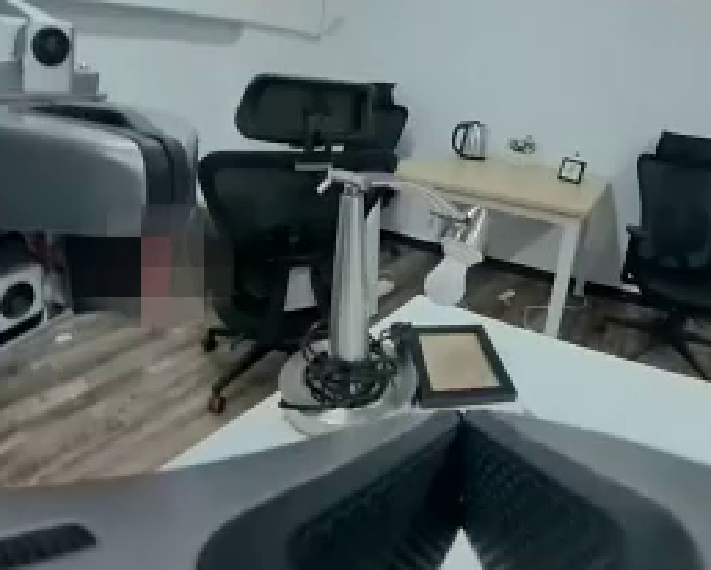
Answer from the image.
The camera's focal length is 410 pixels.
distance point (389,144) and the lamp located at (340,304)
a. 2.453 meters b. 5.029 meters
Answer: a
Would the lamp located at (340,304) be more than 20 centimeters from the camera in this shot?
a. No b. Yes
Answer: b
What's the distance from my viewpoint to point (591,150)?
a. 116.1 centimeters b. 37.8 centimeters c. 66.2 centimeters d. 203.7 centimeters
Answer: d
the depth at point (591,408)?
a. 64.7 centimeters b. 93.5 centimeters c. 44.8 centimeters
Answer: c
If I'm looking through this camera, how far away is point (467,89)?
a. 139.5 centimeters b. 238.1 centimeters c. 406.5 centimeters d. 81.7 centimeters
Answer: b
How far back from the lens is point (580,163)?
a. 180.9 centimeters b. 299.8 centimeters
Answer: a
